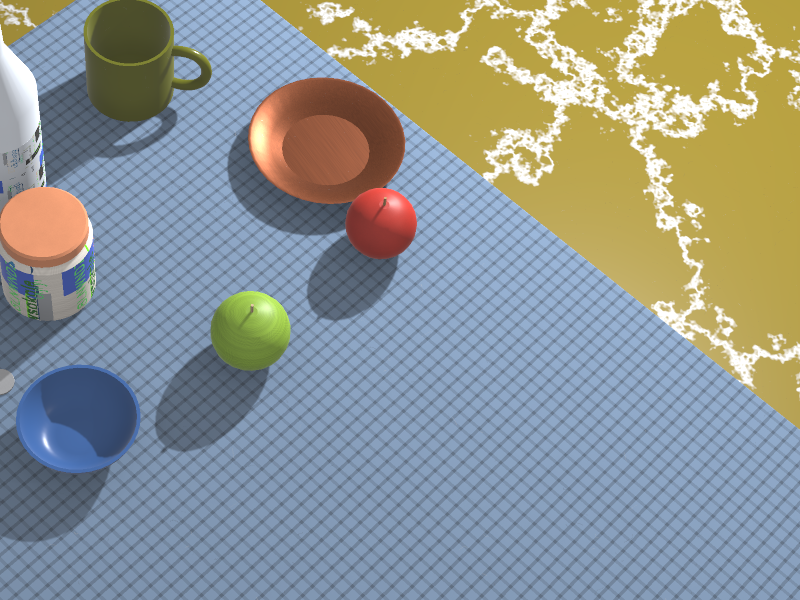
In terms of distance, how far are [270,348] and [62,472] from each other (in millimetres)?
200

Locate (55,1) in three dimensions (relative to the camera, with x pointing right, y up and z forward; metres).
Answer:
(-0.508, 0.440, 2.732)

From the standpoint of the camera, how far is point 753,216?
8.711 feet

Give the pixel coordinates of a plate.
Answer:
(326,140)

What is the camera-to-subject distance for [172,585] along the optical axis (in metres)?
1.483

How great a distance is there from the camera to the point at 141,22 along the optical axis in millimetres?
1722

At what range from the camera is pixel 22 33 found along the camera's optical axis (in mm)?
2694

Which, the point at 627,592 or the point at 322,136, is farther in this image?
the point at 322,136

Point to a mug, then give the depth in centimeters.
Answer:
(134, 43), 174.9 centimeters

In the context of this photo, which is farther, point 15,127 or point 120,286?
point 120,286

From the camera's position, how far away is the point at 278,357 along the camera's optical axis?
61.91 inches

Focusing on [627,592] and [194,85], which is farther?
[194,85]

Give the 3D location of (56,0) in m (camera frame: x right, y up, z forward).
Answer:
(-0.507, 0.442, 2.734)

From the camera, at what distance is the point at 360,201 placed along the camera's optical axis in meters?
1.638

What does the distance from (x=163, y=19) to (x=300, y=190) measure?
0.665ft

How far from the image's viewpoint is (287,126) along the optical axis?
1733 mm

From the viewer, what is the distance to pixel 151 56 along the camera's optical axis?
175.8 centimetres

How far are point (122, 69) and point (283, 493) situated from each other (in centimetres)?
41.6

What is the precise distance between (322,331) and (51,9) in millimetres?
1270
